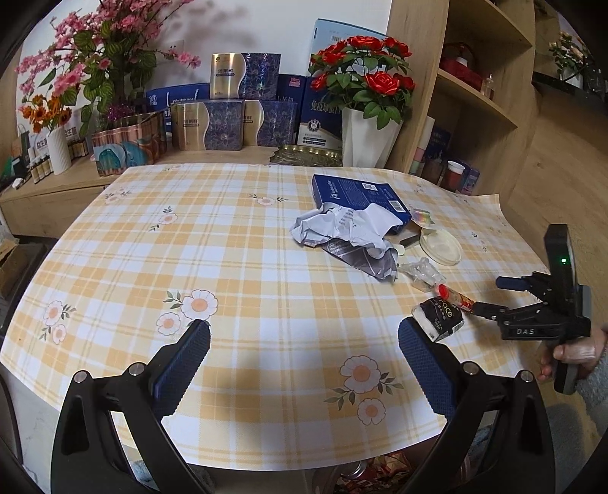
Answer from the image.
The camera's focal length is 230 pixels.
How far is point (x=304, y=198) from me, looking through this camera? About 0.416 m.
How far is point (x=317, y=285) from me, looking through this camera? About 0.266 m.
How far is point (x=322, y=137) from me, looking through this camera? About 0.764 m.
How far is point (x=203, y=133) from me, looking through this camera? About 0.620 m.
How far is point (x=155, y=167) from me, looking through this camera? About 0.465 m.
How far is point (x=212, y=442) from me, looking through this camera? About 0.125 m.
